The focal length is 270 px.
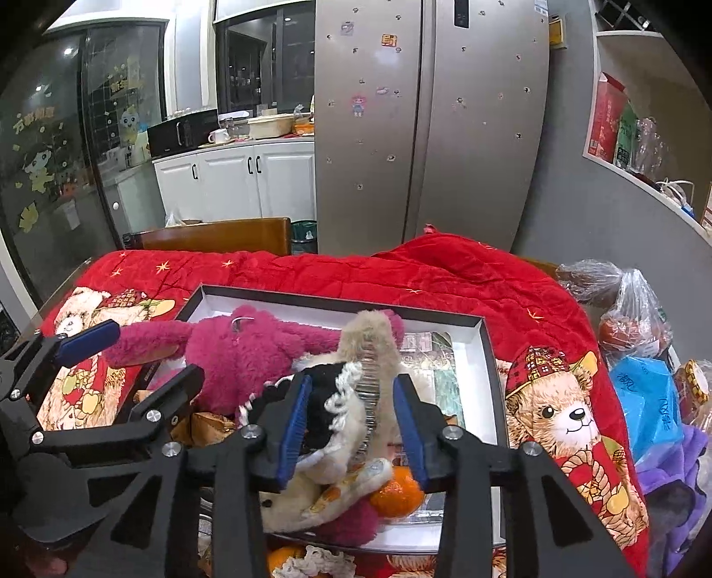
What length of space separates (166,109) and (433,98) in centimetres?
200.8

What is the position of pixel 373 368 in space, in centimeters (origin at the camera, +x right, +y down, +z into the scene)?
(1.5, 4.1, 17.8)

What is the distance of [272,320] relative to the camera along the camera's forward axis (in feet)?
0.702

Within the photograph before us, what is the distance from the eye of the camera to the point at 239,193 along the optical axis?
4.989 ft

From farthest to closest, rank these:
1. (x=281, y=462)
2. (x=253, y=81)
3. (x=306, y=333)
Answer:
1. (x=253, y=81)
2. (x=306, y=333)
3. (x=281, y=462)

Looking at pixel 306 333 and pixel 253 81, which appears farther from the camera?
pixel 253 81

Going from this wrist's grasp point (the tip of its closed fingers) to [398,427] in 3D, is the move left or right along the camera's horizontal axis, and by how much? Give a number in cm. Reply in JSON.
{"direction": "right", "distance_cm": 3.0}

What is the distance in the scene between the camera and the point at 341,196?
108.0 centimetres

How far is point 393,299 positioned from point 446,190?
85.3 cm

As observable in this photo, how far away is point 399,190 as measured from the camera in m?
1.017

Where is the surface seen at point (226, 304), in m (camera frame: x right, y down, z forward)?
(-0.140, -0.003, 0.286)

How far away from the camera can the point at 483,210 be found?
38.83 inches

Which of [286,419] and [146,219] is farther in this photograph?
[146,219]

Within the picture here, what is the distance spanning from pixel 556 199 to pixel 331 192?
3.000ft

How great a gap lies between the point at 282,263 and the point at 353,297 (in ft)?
0.389

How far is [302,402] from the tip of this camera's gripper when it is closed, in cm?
3.4

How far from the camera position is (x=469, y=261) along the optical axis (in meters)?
0.348

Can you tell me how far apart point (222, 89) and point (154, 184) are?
919 mm

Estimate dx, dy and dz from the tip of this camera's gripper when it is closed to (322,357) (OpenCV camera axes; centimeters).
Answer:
(-2.1, 0.0, 6.6)

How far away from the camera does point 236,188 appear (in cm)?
149.8

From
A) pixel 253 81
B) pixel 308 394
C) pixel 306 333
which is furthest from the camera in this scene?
pixel 253 81

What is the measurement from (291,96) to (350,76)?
41.16 inches

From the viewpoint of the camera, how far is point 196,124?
1284 mm

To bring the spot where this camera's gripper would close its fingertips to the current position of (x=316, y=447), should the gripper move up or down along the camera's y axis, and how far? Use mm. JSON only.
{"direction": "down", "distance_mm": 26}

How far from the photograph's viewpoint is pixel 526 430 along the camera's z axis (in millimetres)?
195

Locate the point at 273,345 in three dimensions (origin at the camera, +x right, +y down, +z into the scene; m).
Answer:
(-0.058, 0.029, 0.196)
